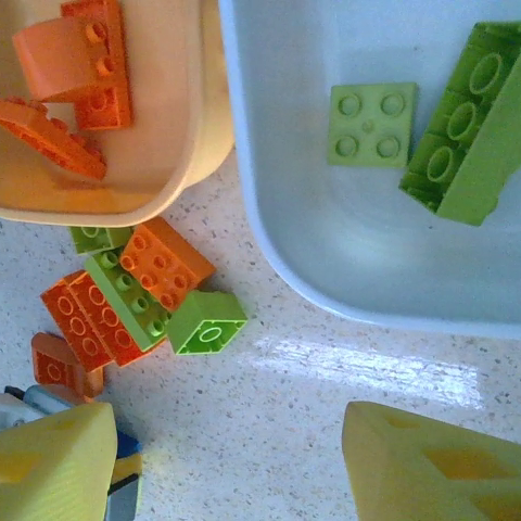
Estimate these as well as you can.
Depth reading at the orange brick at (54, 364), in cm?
Approximately 30.9 centimeters.

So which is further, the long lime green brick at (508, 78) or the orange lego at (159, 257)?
The orange lego.

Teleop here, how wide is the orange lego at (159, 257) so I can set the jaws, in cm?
Approximately 4.4 centimeters.

